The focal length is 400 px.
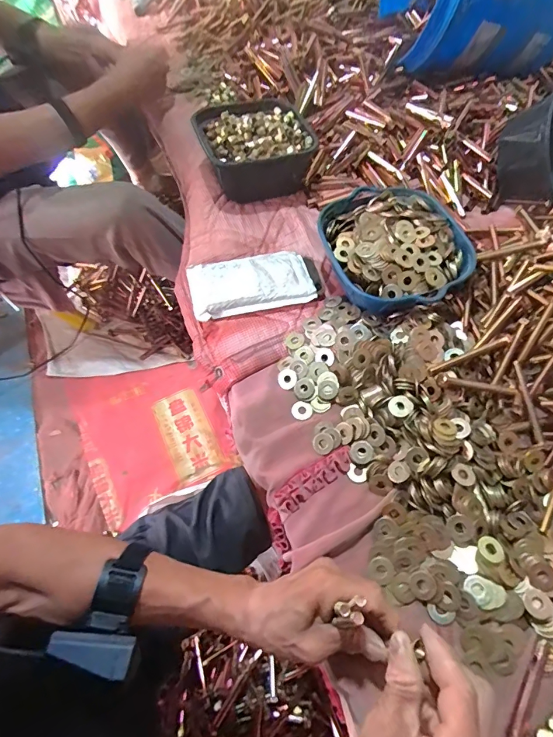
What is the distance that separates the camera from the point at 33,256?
2.583 feet

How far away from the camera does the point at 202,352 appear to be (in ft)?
1.721

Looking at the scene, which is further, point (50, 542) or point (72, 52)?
point (72, 52)

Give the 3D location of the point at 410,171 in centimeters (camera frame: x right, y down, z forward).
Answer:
(22.9, -33.4, 67.3)

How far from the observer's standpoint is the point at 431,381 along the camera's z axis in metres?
0.469

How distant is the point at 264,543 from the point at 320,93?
785mm

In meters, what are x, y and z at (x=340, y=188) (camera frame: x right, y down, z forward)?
(0.109, -0.304, 0.675)

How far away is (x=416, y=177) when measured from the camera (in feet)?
2.212

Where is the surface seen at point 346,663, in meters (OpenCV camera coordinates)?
(0.066, 0.273, 0.373)

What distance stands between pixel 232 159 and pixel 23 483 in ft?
2.645

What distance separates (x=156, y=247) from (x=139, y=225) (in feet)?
0.245

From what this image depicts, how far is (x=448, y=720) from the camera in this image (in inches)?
9.48

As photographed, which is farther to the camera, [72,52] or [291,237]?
[72,52]

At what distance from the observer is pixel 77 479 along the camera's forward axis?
0.911 meters

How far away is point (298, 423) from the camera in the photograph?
483mm

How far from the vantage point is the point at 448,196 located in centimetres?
67.7

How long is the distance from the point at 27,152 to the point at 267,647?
2.577ft

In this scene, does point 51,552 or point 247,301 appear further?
point 247,301

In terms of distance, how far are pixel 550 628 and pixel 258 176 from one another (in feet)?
2.113

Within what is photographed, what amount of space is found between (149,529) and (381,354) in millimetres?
383

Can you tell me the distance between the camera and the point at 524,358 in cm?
48.3

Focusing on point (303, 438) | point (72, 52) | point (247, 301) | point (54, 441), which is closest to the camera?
point (303, 438)

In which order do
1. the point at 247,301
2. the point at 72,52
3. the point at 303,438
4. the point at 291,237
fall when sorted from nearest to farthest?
the point at 303,438 → the point at 247,301 → the point at 291,237 → the point at 72,52
